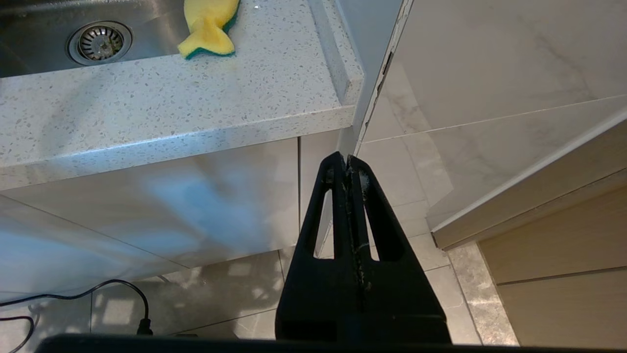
more distant: the surface at [212, 110] or the surface at [58, 45]:
The surface at [58, 45]
distance camera to the surface at [259, 109]:
30 centimeters
the surface at [84, 293] z distance from camera:
92 centimeters
the surface at [84, 293] to the surface at [259, 109] dist:
98 centimeters
depth of the surface at [215, 61]:
32 centimeters
the surface at [77, 103] depth from viewpoint:
29 centimeters
distance camera to the surface at [330, 82]:
31 centimeters
